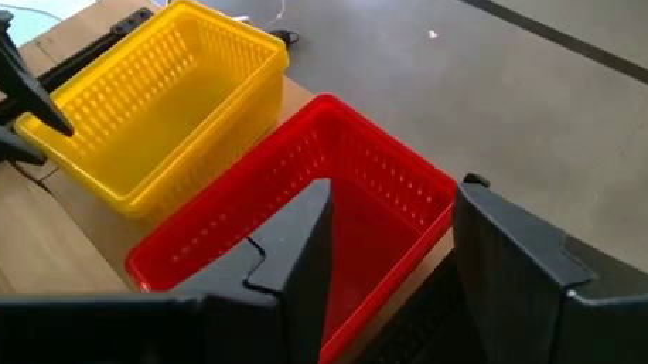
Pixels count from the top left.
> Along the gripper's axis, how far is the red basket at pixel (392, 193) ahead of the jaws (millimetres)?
Roughly 168 millimetres
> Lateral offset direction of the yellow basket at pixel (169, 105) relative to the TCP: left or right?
Left
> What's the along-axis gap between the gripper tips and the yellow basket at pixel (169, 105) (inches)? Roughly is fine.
Roughly 11 inches
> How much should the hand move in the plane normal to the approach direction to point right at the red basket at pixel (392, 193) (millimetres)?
16 millimetres right / 95 millimetres down
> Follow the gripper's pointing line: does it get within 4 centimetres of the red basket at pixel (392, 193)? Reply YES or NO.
NO
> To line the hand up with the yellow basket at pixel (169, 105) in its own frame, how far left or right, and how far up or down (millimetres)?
174 millimetres left / 76 millimetres down
